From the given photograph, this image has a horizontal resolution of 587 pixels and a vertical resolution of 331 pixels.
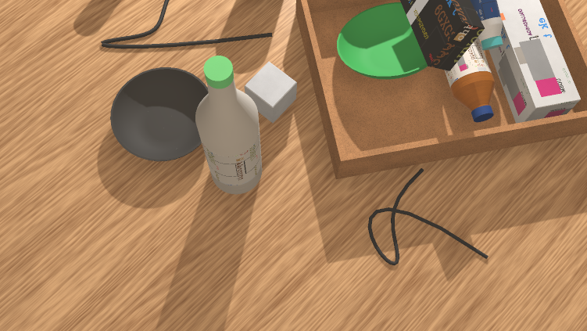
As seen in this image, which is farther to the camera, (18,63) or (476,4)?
(18,63)

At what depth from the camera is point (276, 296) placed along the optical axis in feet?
2.756

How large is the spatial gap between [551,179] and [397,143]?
23.5 centimetres

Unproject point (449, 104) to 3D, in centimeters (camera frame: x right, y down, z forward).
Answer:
(24.3, -9.5, 94.9)

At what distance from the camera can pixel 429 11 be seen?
0.863m

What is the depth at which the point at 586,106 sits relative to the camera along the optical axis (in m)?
0.915

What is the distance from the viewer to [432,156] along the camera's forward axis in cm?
89.3

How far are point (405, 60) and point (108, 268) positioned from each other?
0.539 m

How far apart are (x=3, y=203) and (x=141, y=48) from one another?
314mm

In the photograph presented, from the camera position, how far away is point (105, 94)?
94.4cm

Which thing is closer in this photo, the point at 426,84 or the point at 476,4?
the point at 476,4

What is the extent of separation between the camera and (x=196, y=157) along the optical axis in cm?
91.0

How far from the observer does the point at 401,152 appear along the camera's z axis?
852mm

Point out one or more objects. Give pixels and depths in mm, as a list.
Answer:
- bottle [486,12]: 896 mm
- cube [271,91]: 890 mm

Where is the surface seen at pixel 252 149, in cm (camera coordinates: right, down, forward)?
(-5.2, -2.0, 76.6)

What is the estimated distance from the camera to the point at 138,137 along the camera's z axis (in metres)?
0.912

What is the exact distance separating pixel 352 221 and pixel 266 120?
20.5 centimetres
